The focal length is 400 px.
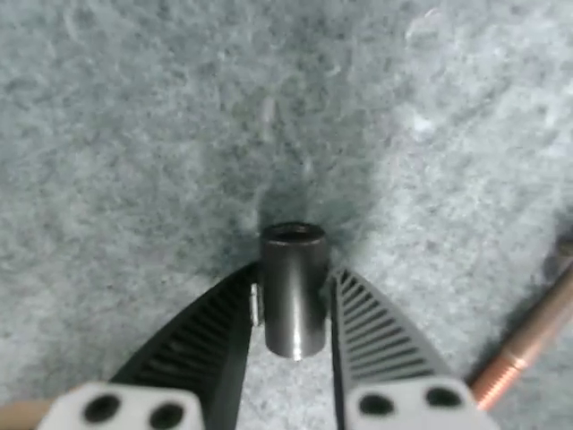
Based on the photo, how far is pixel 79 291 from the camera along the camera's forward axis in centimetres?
11.1

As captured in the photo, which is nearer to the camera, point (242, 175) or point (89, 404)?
point (89, 404)

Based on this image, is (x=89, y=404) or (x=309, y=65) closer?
(x=89, y=404)

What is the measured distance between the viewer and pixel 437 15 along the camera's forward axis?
0.348 ft

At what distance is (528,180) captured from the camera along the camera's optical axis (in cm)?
12.1

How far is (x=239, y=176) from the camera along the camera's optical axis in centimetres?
10.9

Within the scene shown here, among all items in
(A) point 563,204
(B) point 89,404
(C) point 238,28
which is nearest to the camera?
(B) point 89,404

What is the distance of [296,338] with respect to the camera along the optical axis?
0.354 ft

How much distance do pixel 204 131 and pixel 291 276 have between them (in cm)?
4.4

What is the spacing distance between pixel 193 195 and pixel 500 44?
0.305ft

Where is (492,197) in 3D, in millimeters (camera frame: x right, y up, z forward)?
(62, 5, 121)

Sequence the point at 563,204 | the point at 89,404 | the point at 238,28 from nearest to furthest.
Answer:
1. the point at 89,404
2. the point at 238,28
3. the point at 563,204

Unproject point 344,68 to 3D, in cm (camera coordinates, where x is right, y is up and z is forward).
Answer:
(1.5, 3.8, 10.6)

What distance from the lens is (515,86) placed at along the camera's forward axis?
114 mm

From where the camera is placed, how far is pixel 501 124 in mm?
116

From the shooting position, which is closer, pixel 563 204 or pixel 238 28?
pixel 238 28

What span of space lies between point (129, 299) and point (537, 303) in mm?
127

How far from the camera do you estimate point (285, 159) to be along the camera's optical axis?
0.110 metres

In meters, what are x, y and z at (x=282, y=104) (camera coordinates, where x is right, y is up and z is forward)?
(-0.001, 0.029, 0.106)

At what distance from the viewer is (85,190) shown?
10.5 centimetres

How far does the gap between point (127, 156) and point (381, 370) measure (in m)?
0.079

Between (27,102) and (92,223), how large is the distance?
33 millimetres

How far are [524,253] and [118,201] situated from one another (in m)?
0.122
